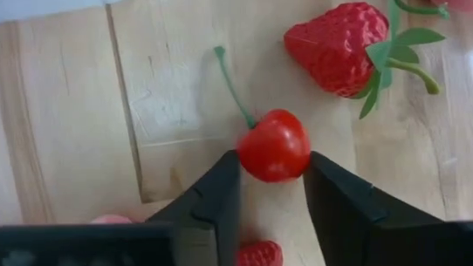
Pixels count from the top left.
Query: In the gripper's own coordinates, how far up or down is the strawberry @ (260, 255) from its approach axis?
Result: Down: 2.9 cm
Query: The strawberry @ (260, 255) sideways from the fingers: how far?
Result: Left: 0.8 cm
